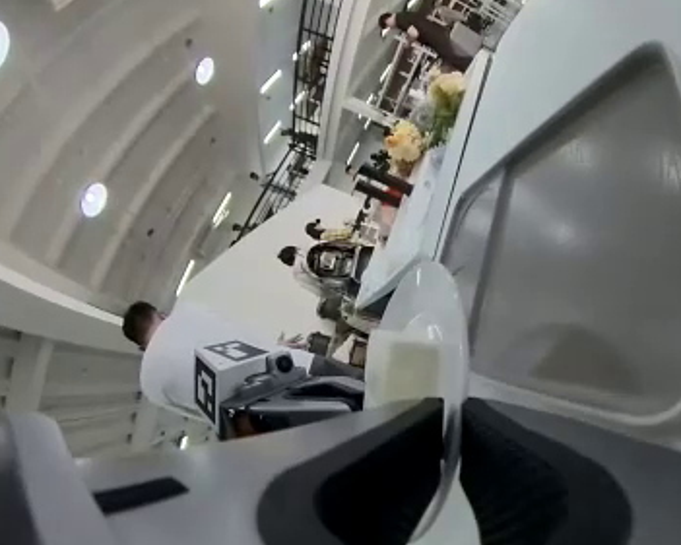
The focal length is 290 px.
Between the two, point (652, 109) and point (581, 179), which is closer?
point (652, 109)

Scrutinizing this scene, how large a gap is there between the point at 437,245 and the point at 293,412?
0.37 metres

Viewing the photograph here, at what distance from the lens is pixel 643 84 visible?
0.10m

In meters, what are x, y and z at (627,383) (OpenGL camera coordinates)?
(0.114, -0.051, -0.079)

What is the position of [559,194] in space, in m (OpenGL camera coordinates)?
(0.157, 0.058, -0.169)

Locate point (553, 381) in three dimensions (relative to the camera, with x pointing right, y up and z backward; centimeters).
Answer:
(11.1, -6.3, -12.5)

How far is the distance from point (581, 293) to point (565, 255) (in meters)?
0.04

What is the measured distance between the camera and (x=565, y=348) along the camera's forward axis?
0.12 metres

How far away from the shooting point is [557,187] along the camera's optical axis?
0.17 m

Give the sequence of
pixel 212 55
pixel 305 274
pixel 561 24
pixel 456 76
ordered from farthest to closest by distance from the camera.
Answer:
pixel 212 55
pixel 305 274
pixel 456 76
pixel 561 24

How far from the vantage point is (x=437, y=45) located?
3.06m

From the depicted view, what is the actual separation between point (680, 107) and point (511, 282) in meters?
0.17

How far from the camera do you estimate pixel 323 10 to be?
4219 mm

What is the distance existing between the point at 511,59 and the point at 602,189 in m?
0.55

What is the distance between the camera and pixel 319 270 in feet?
6.71

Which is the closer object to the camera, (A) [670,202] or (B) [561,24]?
(A) [670,202]

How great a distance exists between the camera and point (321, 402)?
247mm

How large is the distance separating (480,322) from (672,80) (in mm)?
235

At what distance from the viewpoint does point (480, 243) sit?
0.27 m

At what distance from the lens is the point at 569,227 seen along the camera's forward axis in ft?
0.49

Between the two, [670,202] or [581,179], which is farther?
[581,179]

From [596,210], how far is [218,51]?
637.1 centimetres

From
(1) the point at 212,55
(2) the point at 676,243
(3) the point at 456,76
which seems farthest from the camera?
(1) the point at 212,55
